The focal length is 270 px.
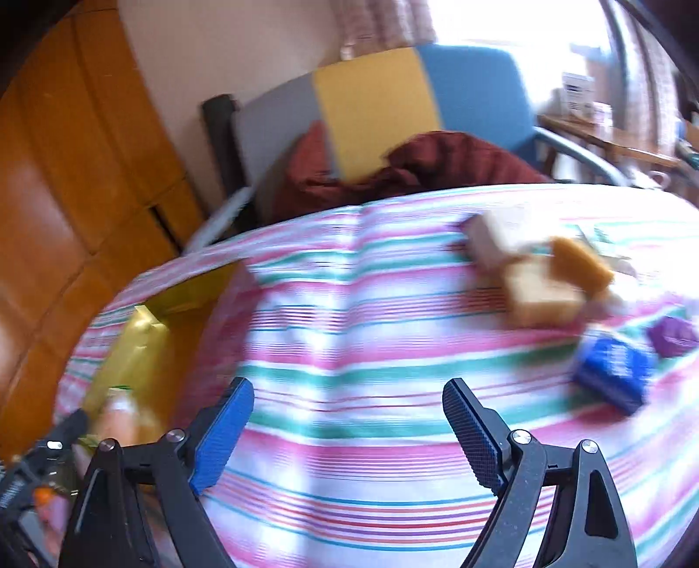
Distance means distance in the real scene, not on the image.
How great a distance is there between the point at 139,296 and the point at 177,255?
67.5 cm

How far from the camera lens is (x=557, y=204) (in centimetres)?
29.6

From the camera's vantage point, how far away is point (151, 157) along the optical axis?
35.84 inches

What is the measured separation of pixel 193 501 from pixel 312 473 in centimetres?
14.0

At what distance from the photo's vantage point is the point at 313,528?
0.13 m

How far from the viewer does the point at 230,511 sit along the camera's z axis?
14.5cm

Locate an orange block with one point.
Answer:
(581,262)

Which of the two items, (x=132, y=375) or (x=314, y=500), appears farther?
(x=132, y=375)

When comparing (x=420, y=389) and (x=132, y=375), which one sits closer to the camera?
(x=420, y=389)

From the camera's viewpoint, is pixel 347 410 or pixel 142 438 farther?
pixel 142 438

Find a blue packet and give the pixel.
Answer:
(612, 376)

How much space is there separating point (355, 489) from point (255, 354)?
166 millimetres

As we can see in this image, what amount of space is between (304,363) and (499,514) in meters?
0.21

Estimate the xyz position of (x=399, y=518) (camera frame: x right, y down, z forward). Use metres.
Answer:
(0.031, 0.128, 0.123)

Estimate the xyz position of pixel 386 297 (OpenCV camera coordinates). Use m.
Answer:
(0.038, -0.008, 0.262)

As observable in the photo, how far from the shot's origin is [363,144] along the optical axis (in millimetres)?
801

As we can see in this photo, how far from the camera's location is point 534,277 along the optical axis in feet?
0.59

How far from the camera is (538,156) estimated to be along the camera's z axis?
0.68 metres

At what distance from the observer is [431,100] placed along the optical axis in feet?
2.18
